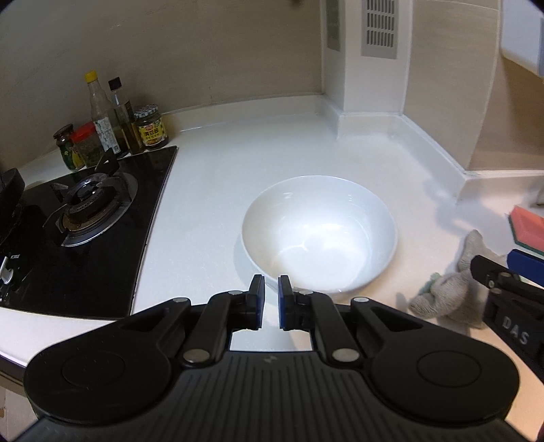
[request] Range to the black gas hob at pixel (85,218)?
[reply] Around 341 mm
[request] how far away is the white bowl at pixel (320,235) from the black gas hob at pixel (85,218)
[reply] Around 373 mm
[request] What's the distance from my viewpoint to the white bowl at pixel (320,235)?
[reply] Around 303 mm
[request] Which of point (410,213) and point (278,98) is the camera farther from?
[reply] Point (278,98)
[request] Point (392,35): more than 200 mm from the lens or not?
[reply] Yes
